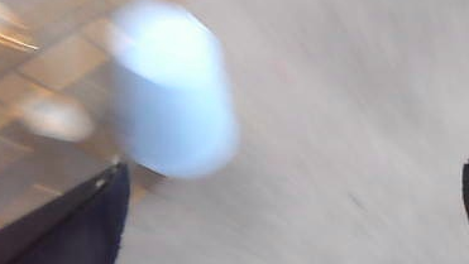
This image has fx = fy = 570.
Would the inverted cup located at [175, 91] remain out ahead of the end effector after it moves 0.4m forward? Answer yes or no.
no
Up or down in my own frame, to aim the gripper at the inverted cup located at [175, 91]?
down
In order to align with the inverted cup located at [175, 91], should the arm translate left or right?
left
